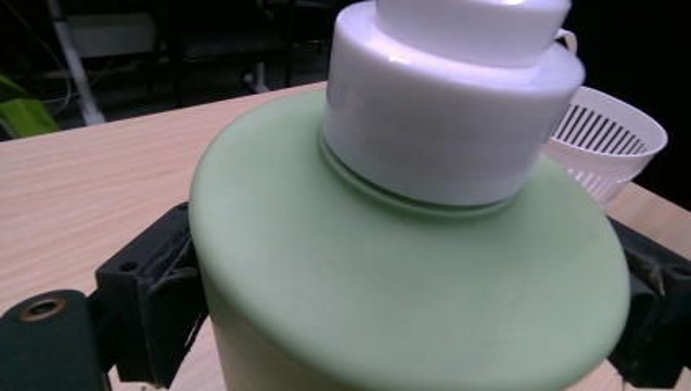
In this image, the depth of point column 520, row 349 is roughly 5 cm.
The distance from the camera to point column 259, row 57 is 123 cm.
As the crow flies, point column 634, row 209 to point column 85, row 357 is 50 cm.
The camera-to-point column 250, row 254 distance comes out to 6 cm.
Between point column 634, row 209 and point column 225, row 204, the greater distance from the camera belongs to point column 634, row 209.
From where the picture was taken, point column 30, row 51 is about 145 cm away.
